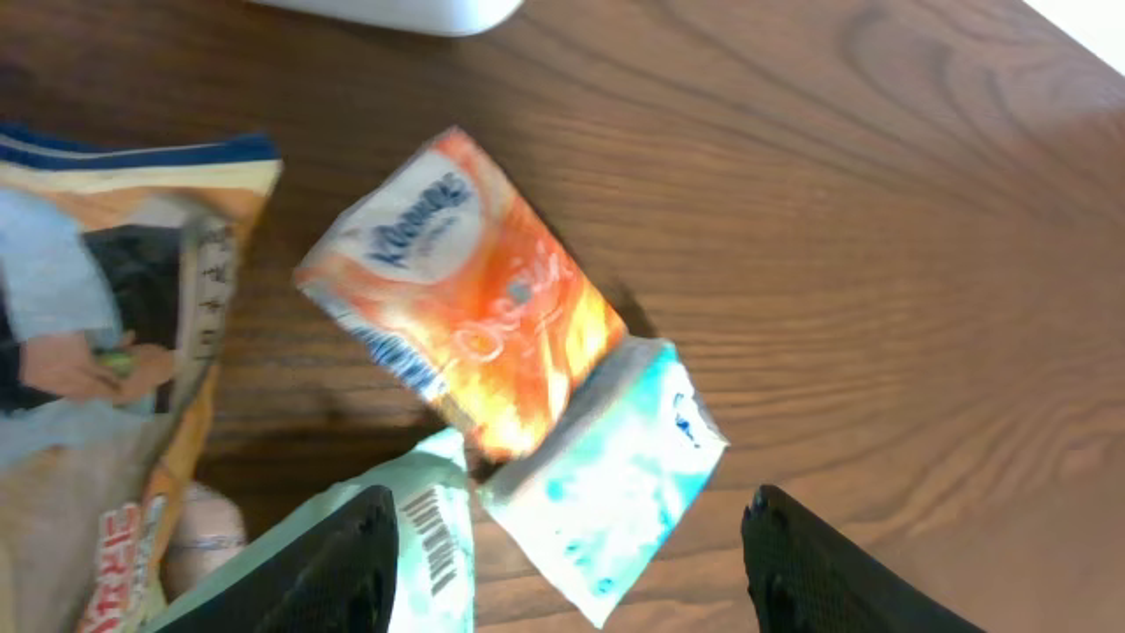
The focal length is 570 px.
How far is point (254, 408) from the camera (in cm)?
14.1
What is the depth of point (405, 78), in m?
0.162
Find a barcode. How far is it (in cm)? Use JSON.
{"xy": [424, 512], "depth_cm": 13.8}
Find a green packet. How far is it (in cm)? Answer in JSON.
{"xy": [424, 477], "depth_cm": 14.7}
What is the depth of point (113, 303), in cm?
8.5
